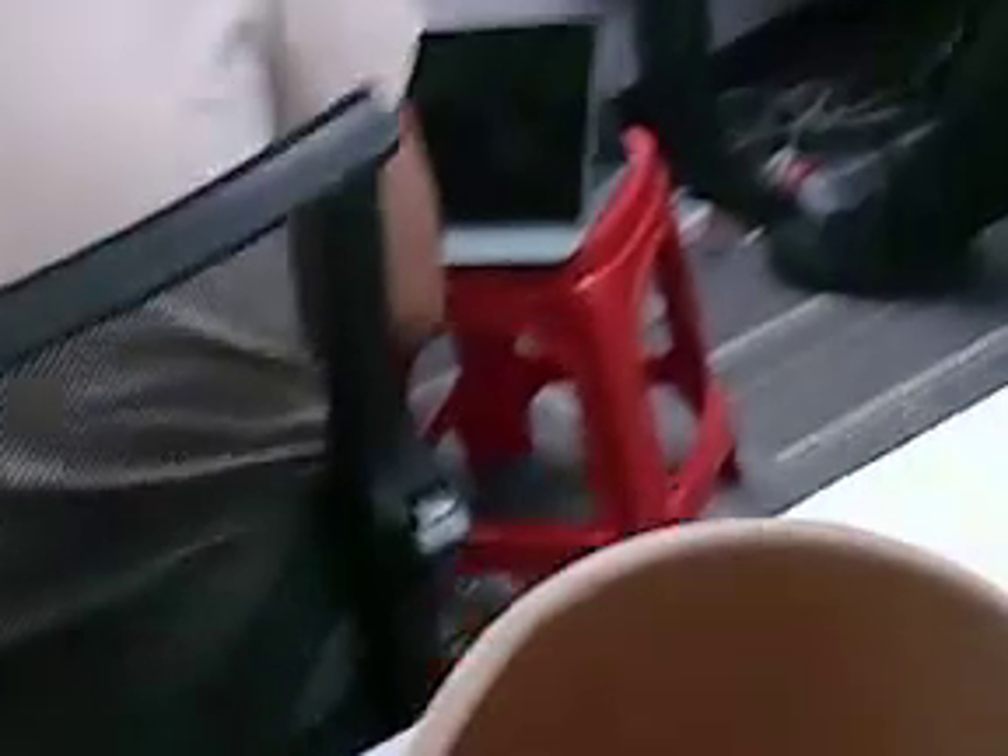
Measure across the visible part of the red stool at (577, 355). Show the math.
True span: about 28.1 cm
Edge pixels: (456, 386), (700, 325)
Span in pixels = sqrt((700 - 456)^2 + (386 - 325)^2) = 252 px
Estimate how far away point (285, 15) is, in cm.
85.2
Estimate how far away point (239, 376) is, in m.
0.754
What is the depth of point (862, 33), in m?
2.511
